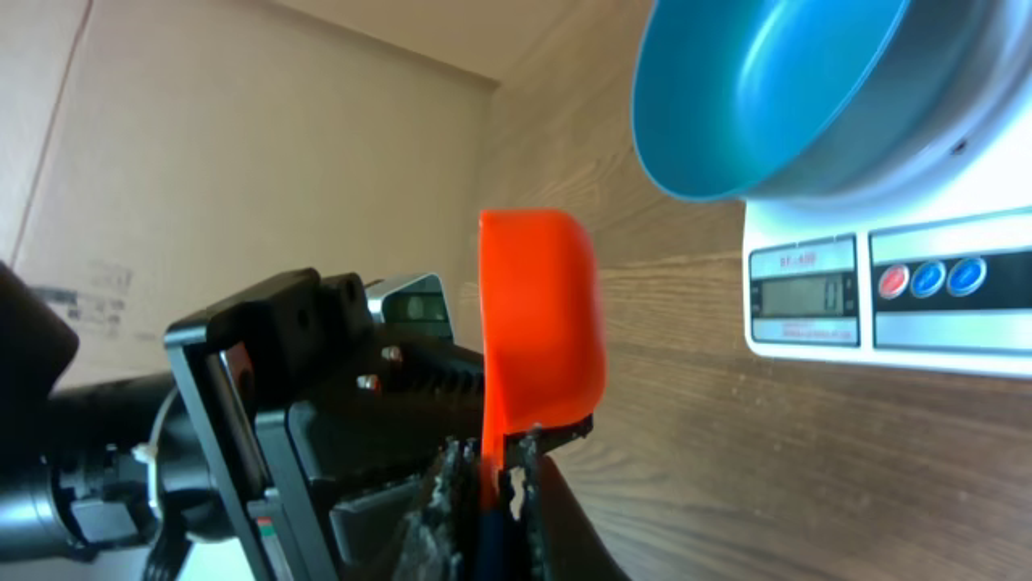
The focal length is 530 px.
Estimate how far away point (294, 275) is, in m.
0.173
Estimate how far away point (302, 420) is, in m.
0.129
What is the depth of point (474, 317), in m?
0.851
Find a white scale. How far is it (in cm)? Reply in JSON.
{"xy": [887, 265], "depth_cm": 24.1}
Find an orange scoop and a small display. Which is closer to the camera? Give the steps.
Orange scoop: at (539, 283), depth ≈ 11.2 cm
Small display: at (797, 297), depth ≈ 28.5 cm
Comparison: 11.2 < 28.5
Answer: orange scoop
